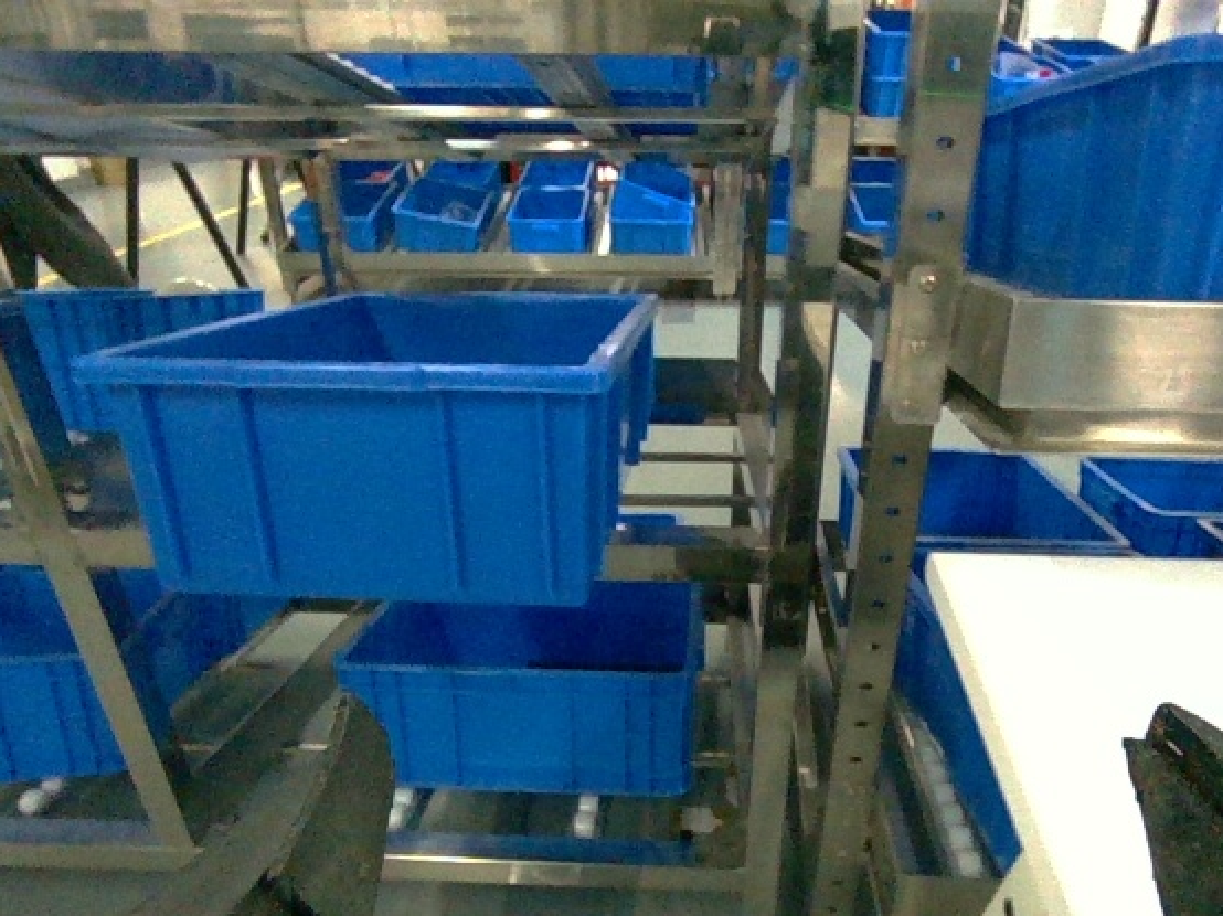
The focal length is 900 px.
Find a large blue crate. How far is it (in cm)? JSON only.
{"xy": [568, 700], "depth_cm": 101.2}
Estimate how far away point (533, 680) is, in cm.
100.4
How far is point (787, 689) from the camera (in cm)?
85.7
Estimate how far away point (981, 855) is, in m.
0.91
